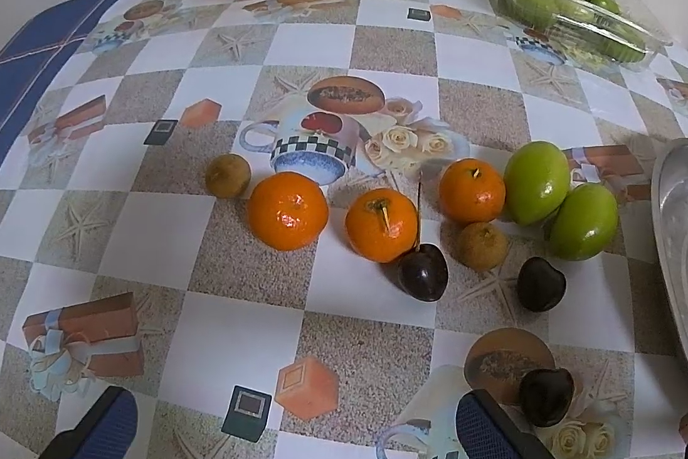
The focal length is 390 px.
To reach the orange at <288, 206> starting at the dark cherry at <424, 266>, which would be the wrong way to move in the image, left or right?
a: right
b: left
a
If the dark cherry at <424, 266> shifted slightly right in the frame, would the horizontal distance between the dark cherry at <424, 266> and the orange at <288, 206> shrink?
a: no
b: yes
a
